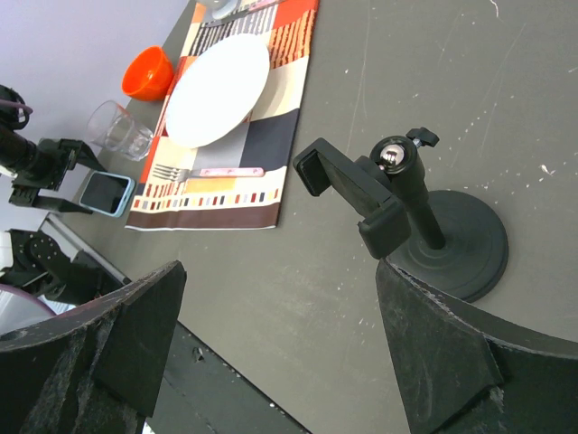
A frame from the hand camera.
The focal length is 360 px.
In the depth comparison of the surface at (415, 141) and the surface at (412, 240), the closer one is the surface at (415, 141).
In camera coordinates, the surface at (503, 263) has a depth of 11.6 inches.
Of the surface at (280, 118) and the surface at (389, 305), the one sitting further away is the surface at (280, 118).
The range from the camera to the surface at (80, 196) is 28.6 inches.
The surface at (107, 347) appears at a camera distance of 3.3 inches.
